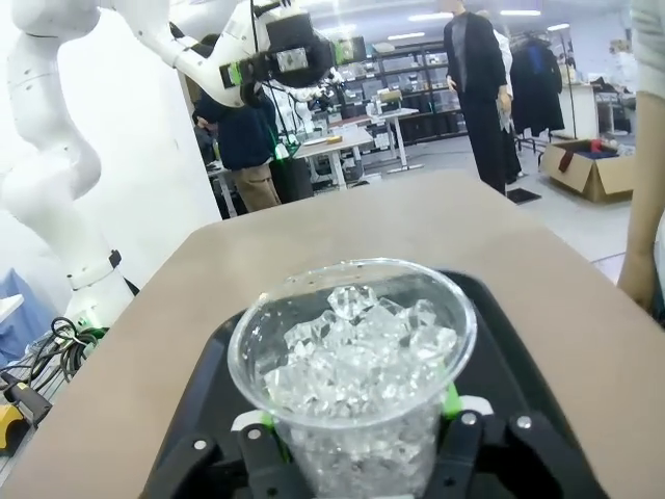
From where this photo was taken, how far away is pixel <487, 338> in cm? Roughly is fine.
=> In camera coordinates, pixel <487, 338> has a depth of 25 centimetres.
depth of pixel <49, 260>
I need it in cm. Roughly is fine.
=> In camera coordinates, pixel <49, 260> has a depth of 182 centimetres.
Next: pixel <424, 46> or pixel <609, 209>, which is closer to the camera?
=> Looking at pixel <424, 46> and pixel <609, 209>, what sits nearer the lens is pixel <609, 209>.
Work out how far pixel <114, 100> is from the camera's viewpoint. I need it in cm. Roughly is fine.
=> The camera is separated from pixel <114, 100> by 146 centimetres.
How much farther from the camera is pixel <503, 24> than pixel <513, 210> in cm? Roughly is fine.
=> Seen from the camera, pixel <503, 24> lies further off than pixel <513, 210> by about 457 centimetres.
